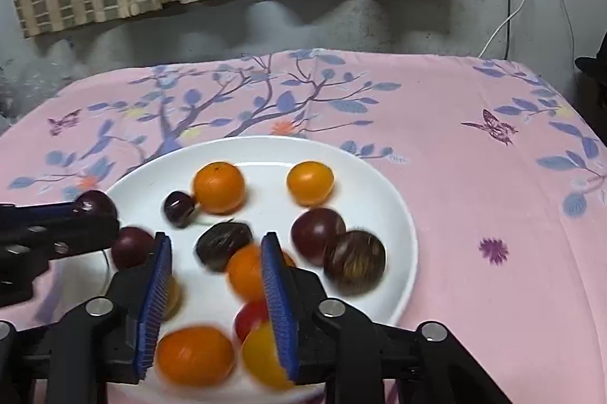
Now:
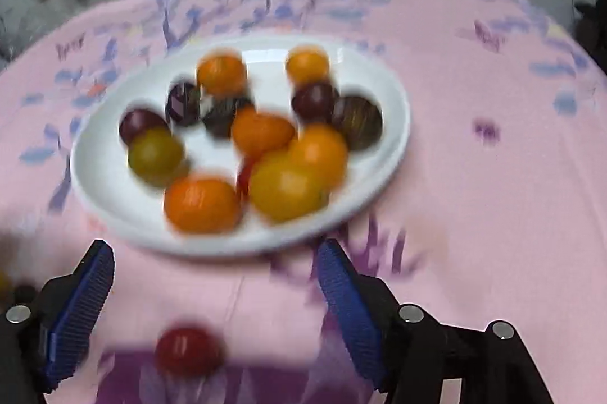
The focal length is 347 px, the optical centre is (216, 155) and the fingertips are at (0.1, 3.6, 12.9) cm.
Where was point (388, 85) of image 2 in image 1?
[393, 209]
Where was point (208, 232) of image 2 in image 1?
[201, 384]
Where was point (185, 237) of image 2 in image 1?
[176, 387]
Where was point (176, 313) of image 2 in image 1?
out of view
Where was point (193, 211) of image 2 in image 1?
[185, 367]
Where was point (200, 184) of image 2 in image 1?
[193, 335]
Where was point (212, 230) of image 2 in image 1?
[206, 383]
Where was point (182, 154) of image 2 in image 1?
[175, 286]
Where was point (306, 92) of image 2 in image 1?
[308, 222]
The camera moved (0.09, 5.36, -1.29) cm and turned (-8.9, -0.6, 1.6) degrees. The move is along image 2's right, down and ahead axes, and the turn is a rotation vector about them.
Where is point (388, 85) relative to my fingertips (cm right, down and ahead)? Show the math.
In image 1: (393, 209)
Lens distortion: too large to triangulate
Depth by eye ≈ 23.6 cm
Right of the camera ≈ 13.0 cm
Down from the camera ≈ -5.3 cm
Offset = (right, down, depth) − fingertips = (13.0, -5.3, 23.6) − (0.1, 3.6, 12.9) = (12.9, -8.9, 10.7) cm
Would the fingertips close on that exact spot? no
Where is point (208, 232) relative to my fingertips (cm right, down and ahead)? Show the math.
In image 1: (201, 384)
Lens distortion: too large to triangulate
Depth by eye ≈ 17.9 cm
Right of the camera = (x − centre x) × depth / focal length = (208 − 216) × 17.9 / 347 = -0.4 cm
Down from the camera = (y − centre y) × depth / focal length = (232 − 155) × 17.9 / 347 = 4.0 cm
Offset = (right, down, depth) − fingertips = (-0.4, 4.0, 17.9) − (0.1, 3.6, 12.9) = (-0.5, 0.4, 5.0) cm
Would the fingertips close on that exact spot? no
